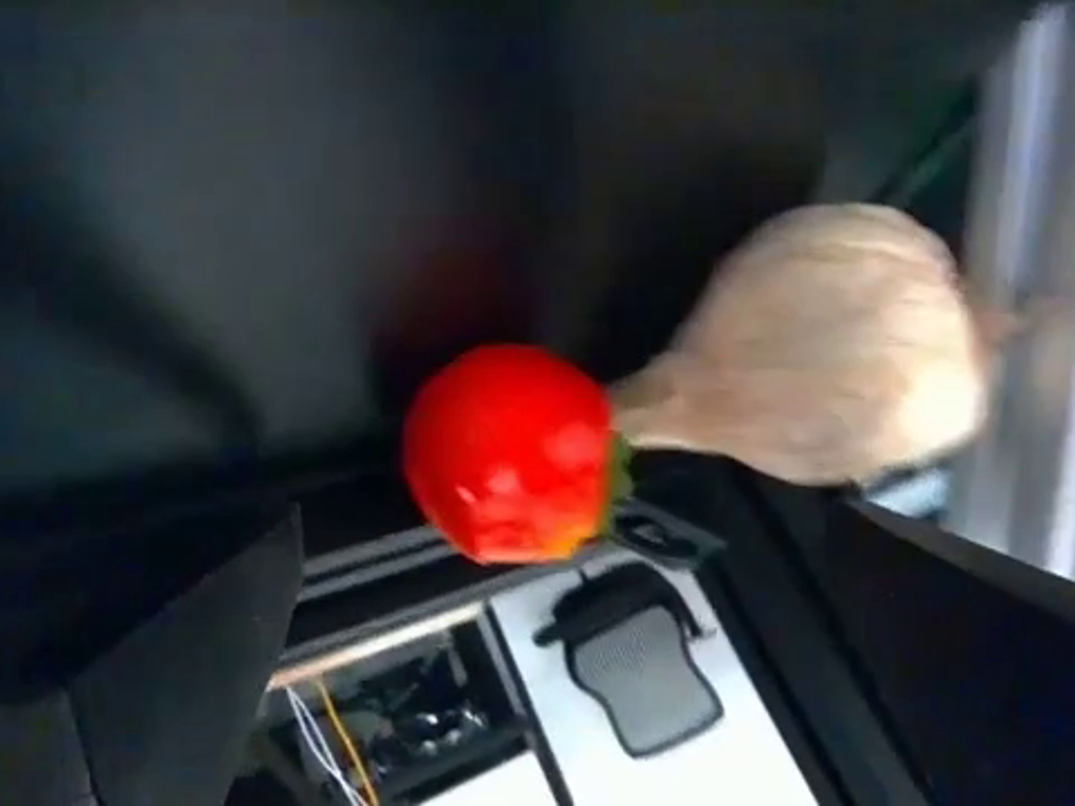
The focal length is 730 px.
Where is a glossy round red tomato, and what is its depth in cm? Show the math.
Position in the image: (509, 417)
Edges: (507, 345), (507, 560)
Apparent size = 560 − 345 = 215 px
True size ≈ 3.3 cm
Depth = focal length × true size ÷ apparent size = 730 × 3.3 ÷ 215 = 11.2 cm
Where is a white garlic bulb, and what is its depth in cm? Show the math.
Position in the image: (818, 379)
Edges: (694, 310), (988, 380)
Apparent size = √((988 − 694)² + (380 − 310)²) = 302 px
True size ≈ 4.4 cm
Depth = focal length × true size ÷ apparent size = 730 × 4.4 ÷ 302 = 10.6 cm
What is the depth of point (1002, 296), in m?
0.114
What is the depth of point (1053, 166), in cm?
10.7
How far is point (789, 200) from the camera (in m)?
0.128
